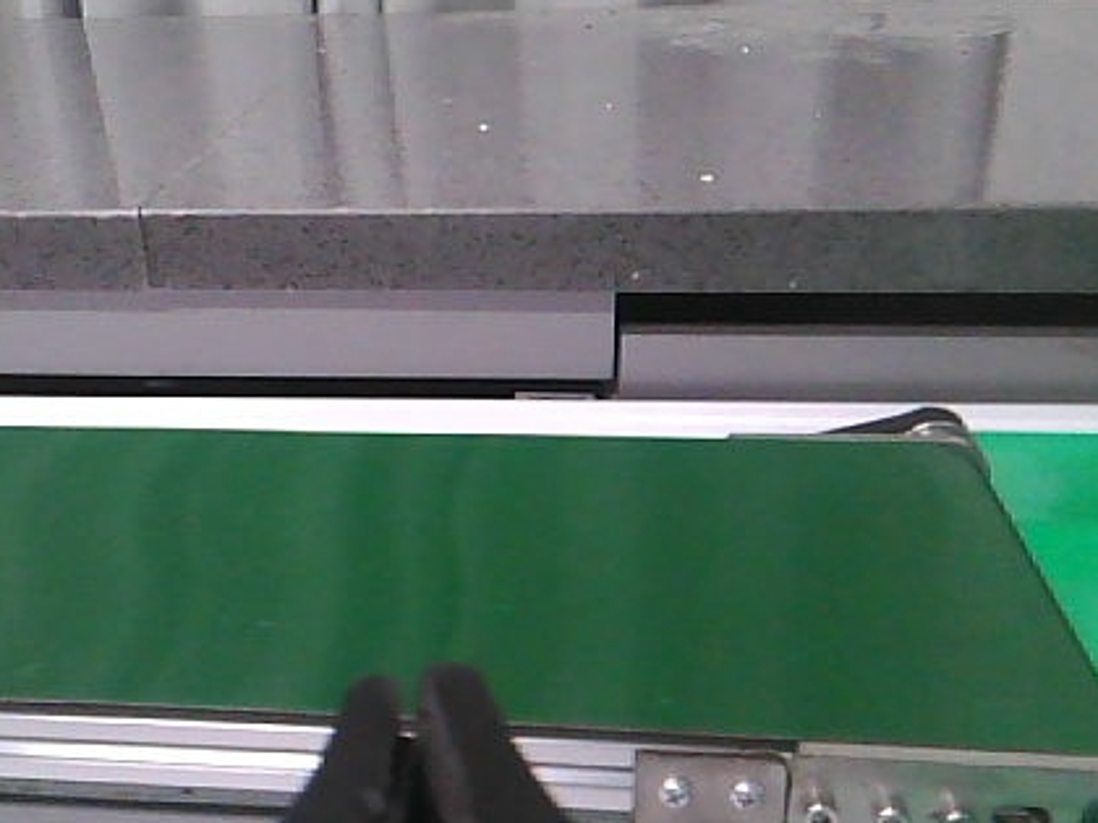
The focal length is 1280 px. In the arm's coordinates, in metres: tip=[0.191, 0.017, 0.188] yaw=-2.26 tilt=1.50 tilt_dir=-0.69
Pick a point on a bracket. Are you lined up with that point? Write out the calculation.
Bracket: at (709, 811)
Going straight down, the gripper lands: below the image
Error right in the image ~ 0.058 m
Error up in the image ~ 0.137 m
Image right, in the arm's axes = (cos(yaw), sin(yaw)) = (cos(-2.26), sin(-2.26)) = (-0.636, -0.772)
Image up, in the arm's axes = (-sin(yaw), cos(yaw)) = (0.772, -0.636)
Move = error right * image right + error up * image up = 0.058 * (-0.636, -0.772) + 0.137 * (0.772, -0.636) = (0.069, -0.132) m
Goal = tip + move = (0.191, 0.017) + (0.069, -0.132) = (0.260, -0.115) m
Distance to move = sqrt(0.069**2 + (-0.132)**2) = 0.149 m
Lined up (within 0.02 m)? 0.149 >= 0.02, so no
